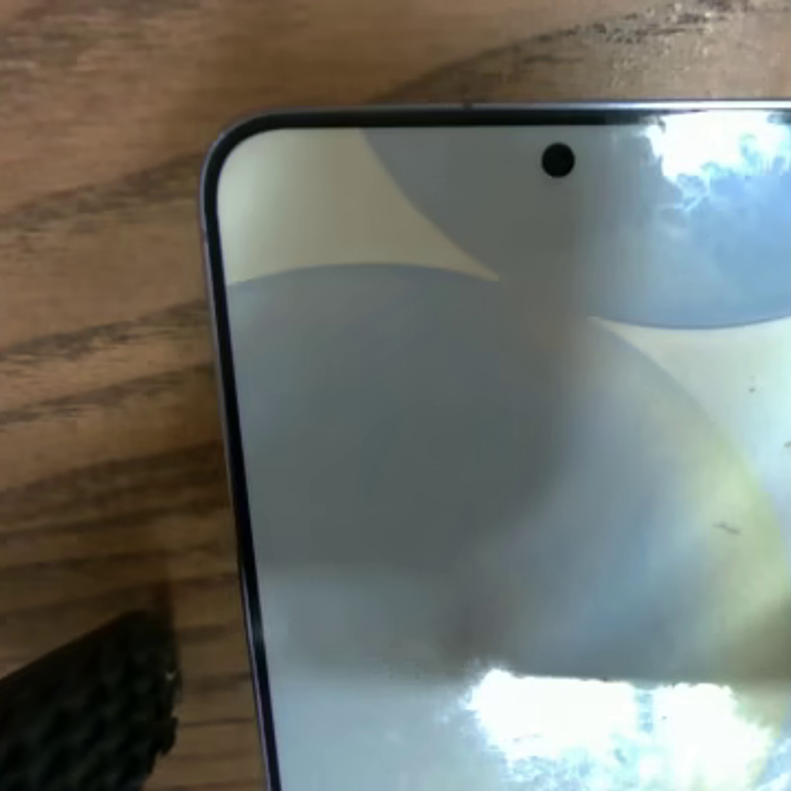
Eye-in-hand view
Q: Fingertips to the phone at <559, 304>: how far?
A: 4.8cm.
